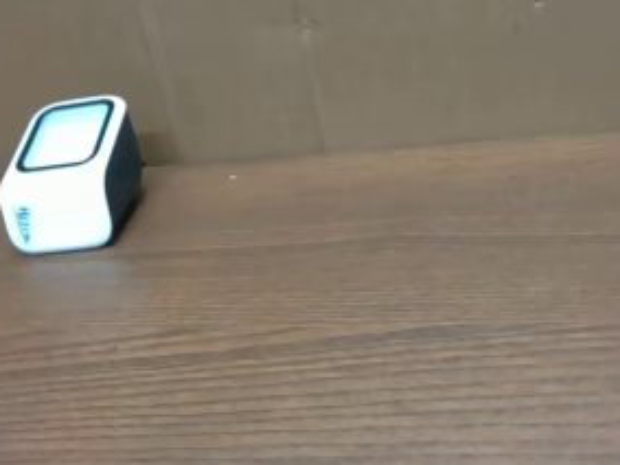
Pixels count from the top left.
depth reading for the surface at (x=452, y=207) (cm): 53
depth reading for the surface at (x=388, y=402) (cm): 36
depth reading for the surface at (x=202, y=305) (cm): 47
depth reading for the surface at (x=215, y=66) (cm): 64
depth reading for the surface at (x=572, y=115) (cm): 59
depth reading for the surface at (x=485, y=97) (cm): 60
straight-line distance the surface at (x=202, y=305) to the surface at (x=123, y=455) (cm): 12
